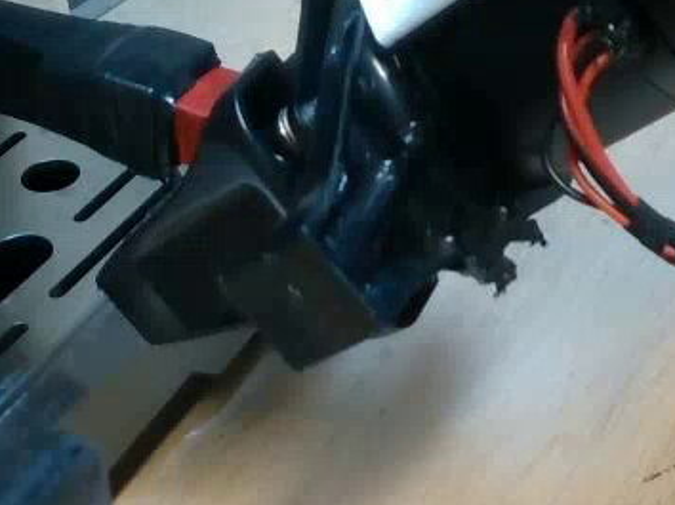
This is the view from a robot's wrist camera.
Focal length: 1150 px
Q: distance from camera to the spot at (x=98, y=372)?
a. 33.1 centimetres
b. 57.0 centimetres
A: a
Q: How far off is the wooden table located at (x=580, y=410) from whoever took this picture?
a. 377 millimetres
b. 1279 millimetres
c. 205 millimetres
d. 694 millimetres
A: a
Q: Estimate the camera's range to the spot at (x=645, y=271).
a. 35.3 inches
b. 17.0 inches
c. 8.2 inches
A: b
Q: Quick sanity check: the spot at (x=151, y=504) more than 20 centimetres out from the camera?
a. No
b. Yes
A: b
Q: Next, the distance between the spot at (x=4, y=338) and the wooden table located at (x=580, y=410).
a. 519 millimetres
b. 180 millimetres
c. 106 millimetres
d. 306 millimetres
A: b
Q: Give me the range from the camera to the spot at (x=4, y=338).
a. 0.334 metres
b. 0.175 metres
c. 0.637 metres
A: a
